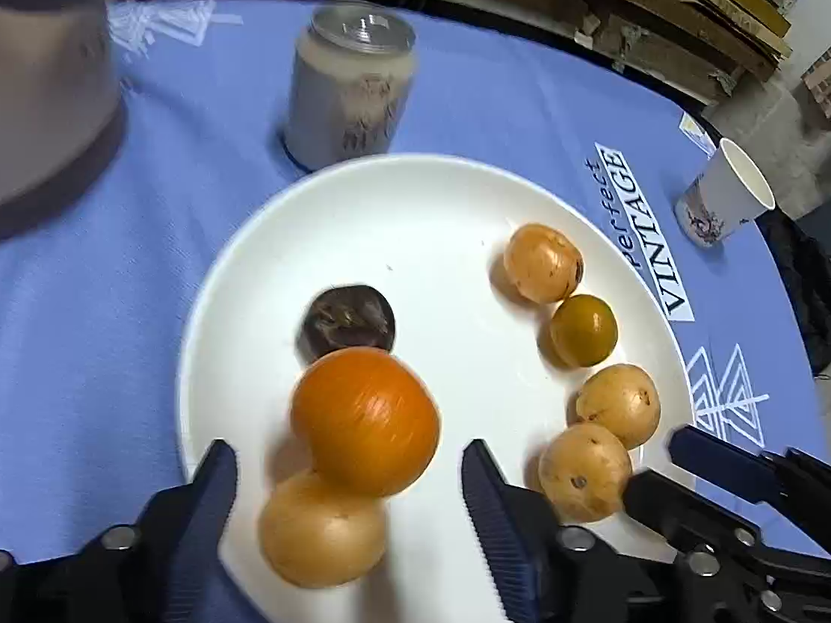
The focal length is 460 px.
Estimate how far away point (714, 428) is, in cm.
24.0
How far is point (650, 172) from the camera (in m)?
0.343
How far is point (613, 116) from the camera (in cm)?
36.7
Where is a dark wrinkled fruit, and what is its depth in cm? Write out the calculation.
Position in the image: (347, 323)
Endpoints: (299, 328), (393, 315)
Span in the image = √((393 - 299)² + (328 - 315)²) = 95 px
Actual span ≈ 4.0 cm
Depth = focal length × actual span / span in the image = 460 × 4.0 / 95 = 19.4 cm
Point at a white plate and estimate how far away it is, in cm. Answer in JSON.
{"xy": [423, 196], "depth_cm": 23.6}
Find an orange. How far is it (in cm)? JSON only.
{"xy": [365, 420], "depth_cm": 12.8}
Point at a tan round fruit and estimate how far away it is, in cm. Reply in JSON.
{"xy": [322, 529], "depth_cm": 14.2}
